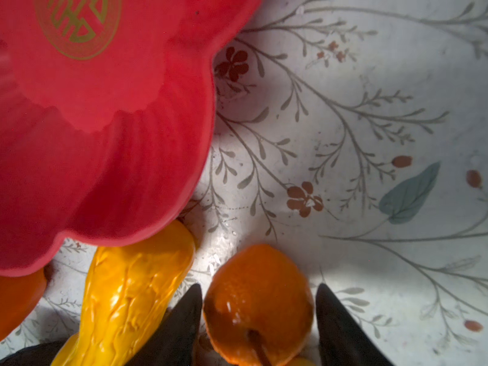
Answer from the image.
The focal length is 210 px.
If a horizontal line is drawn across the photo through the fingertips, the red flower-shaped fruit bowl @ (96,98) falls above it.
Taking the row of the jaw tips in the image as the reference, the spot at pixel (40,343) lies below it.
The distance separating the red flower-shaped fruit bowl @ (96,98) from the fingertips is 139 millimeters.
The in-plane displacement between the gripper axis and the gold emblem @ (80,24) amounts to 100 millimeters left and 108 millimeters up.
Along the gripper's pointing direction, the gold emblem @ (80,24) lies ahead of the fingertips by 80 millimeters.
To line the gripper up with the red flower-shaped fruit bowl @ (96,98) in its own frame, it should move 96 millimeters left and 72 millimeters up.
